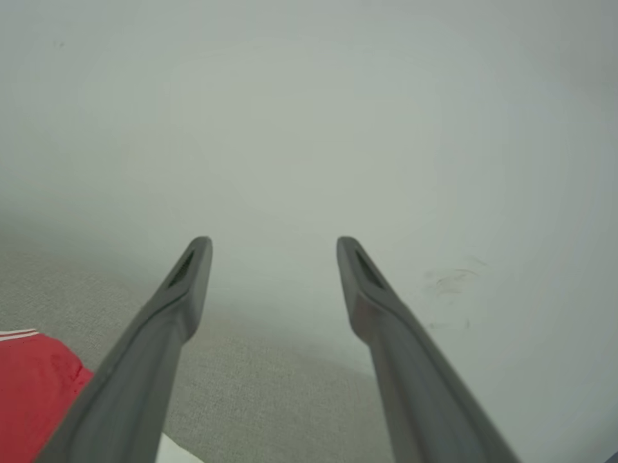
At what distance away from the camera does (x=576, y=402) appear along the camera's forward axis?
65.1 centimetres

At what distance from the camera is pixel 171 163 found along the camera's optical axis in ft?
1.645

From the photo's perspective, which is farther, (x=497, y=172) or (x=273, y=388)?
(x=497, y=172)

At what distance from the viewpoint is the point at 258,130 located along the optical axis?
1.590 feet

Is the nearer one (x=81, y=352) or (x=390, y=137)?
(x=81, y=352)

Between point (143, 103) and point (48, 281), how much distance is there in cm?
30.2

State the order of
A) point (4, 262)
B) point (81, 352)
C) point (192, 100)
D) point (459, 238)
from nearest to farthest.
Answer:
point (81, 352)
point (4, 262)
point (192, 100)
point (459, 238)

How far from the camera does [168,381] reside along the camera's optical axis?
0.071m

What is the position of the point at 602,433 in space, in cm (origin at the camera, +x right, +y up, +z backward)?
(60.5, -41.6, -67.8)

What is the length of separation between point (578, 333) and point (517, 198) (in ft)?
0.954

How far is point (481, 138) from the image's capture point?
0.488 meters

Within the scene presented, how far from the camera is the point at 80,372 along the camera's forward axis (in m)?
0.254

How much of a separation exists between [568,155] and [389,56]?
0.302m

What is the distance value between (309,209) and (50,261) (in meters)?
0.381

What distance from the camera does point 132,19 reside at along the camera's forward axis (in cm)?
43.2

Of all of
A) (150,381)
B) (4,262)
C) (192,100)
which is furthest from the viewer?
(192,100)

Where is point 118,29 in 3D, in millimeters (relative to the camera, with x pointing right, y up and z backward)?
(-289, 310, -436)

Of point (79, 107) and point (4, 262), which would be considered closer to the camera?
point (4, 262)

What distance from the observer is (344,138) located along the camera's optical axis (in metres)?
0.489

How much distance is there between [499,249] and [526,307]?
0.127m

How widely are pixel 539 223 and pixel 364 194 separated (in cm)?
27.7

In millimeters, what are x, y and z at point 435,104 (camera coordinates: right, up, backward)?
(181, 184, -473)

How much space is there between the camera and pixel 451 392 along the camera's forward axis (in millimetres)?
62
